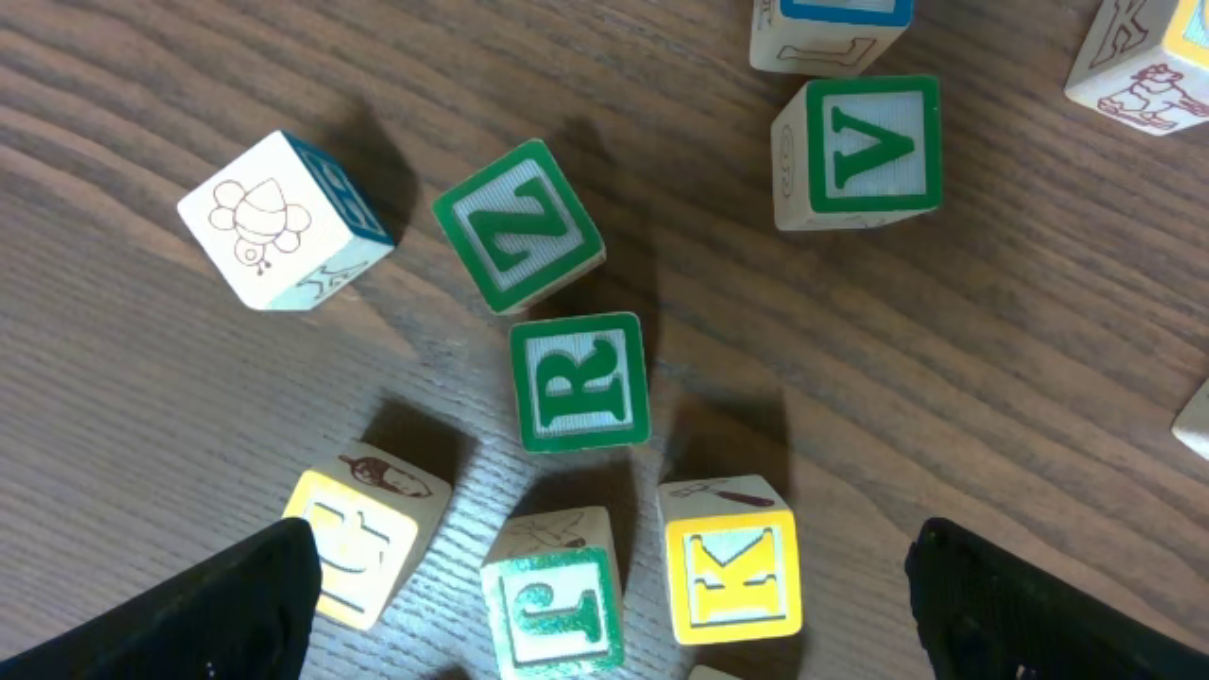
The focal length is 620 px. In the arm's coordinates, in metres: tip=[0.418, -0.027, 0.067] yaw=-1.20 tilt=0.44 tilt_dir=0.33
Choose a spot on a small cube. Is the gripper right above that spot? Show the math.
Small cube: at (278, 218)
Where the gripper would land: (600, 456)
Gap right in the picture ≈ -0.072 m
Gap up in the picture ≈ 0.059 m
Picture right, in the arm's axes = (cos(yaw), sin(yaw)) = (cos(-1.20), sin(-1.20)) = (0.362, -0.932)
Picture up, in the arm's axes = (-sin(yaw), cos(yaw)) = (0.932, 0.362)
Move = gap right × picture right + gap up × picture up = -0.072 × (0.362, -0.932) + 0.059 × (0.932, 0.362) = (0.029, 0.088) m
Goal = tip + move = (0.418, -0.027) + (0.029, 0.088) = (0.447, 0.061) m
Length of the move = √(0.029² + 0.088²) = 0.093 m
Lined up (within 0.02 m)? 0.093 ≥ 0.02, so no
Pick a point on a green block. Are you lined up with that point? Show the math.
Green block: at (577, 356)
Where the gripper would land: (600, 456)
Gap right in the picture ≈ -0.006 m
Gap up in the picture ≈ 0.029 m
Picture right, in the arm's axes = (cos(yaw), sin(yaw)) = (cos(-1.20), sin(-1.20)) = (0.362, -0.932)
Picture up, in the arm's axes = (-sin(yaw), cos(yaw)) = (0.932, 0.362)
Move = gap right × picture right + gap up × picture up = -0.006 × (0.362, -0.932) + 0.029 × (0.932, 0.362) = (0.025, 0.016) m
Goal = tip + move = (0.418, -0.027) + (0.025, 0.016) = (0.443, -0.011) m
Length of the move = √(0.025² + 0.016²) = 0.030 m
Lined up (within 0.02 m)? 0.030 ≥ 0.02, so no
